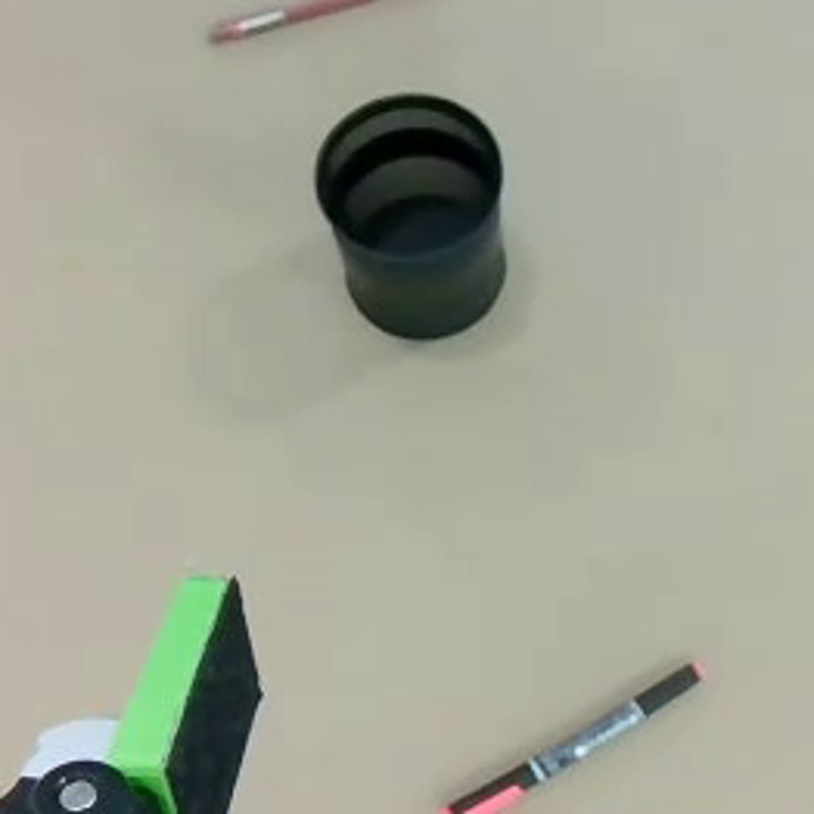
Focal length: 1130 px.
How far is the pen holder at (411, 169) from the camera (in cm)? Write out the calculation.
Physical size ~ 11.6 cm
Opposite edges: (405, 94), (413, 336)
Size in pixels = sqrt((413 - 405)**2 + (336 - 94)**2) = 242 px
Depth = focal length * physical size / size in pixels = 1130 * 11.6 / 242 = 54.2 cm
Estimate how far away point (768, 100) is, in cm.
61.7
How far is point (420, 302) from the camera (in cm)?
51.7
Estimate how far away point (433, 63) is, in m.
0.624
